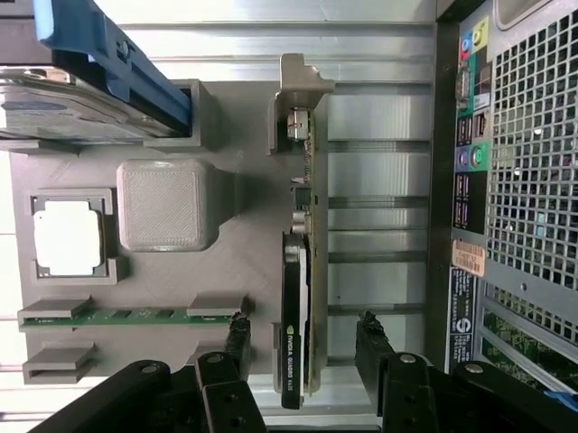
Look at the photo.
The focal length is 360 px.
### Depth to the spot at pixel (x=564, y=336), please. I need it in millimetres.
approximately 147 millimetres

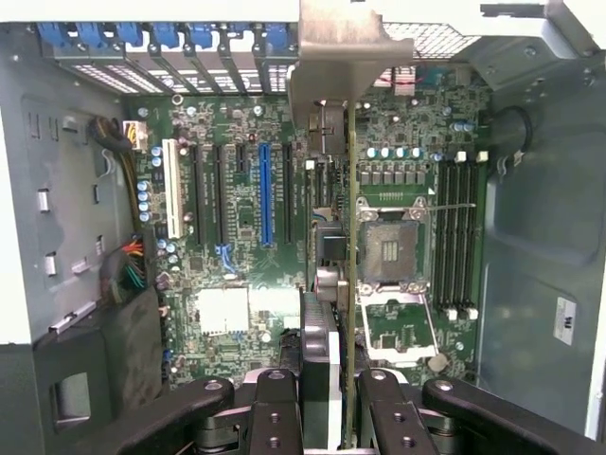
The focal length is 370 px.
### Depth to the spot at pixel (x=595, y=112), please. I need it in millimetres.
approximately 216 millimetres

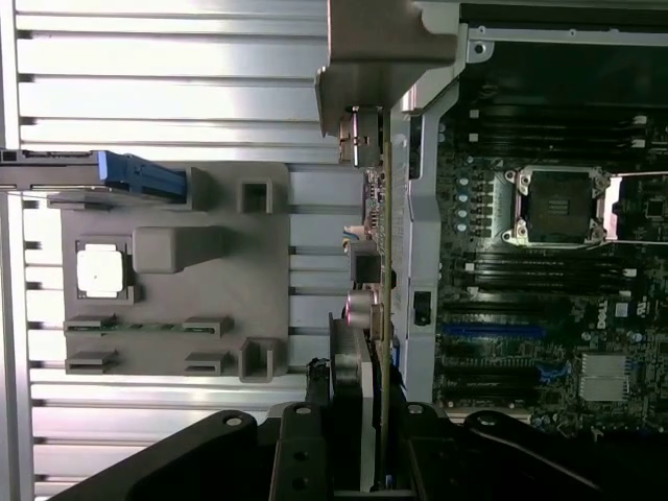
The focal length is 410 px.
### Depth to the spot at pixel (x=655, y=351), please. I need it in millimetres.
approximately 387 millimetres

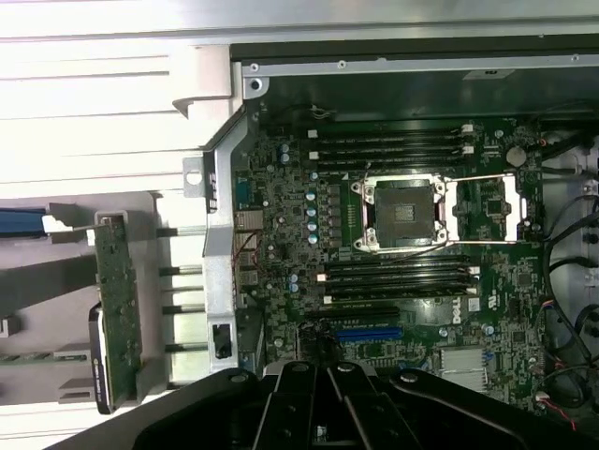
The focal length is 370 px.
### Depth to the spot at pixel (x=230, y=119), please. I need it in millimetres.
approximately 213 millimetres

